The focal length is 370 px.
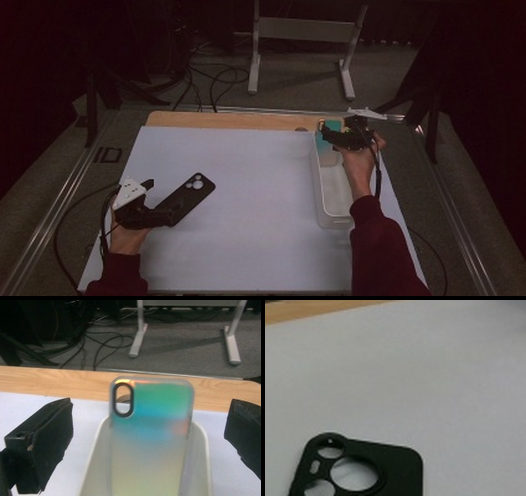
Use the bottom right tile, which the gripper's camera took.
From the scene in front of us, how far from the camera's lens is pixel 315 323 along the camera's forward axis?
1.310 ft

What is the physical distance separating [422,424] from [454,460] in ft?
0.135

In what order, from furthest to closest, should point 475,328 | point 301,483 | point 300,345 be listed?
point 475,328 → point 300,345 → point 301,483

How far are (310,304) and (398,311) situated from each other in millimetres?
119

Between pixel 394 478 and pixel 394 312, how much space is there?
0.859 ft

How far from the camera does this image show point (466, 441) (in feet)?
0.913

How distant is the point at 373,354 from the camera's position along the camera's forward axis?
0.364 m

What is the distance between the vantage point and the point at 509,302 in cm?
51.4

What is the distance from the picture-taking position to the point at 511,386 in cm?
34.8

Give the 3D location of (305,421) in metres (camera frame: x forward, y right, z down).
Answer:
(0.271, -0.067, 0.017)

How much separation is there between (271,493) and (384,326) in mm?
249

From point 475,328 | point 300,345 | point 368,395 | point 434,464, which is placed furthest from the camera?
point 475,328

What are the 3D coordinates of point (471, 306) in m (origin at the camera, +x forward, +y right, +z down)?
(0.490, 0.093, -0.112)

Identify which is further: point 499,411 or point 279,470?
point 499,411

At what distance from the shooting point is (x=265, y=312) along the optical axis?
1.473 feet

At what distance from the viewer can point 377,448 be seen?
24.5 cm

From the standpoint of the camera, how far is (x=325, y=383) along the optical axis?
313mm

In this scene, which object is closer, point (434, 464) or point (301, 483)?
point (301, 483)

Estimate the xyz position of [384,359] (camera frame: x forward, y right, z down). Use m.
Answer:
(0.358, -0.012, -0.036)

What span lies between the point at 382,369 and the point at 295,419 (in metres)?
0.103

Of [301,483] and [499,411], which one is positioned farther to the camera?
[499,411]

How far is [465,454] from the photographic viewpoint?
0.268 metres

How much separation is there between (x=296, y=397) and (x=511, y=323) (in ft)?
0.928
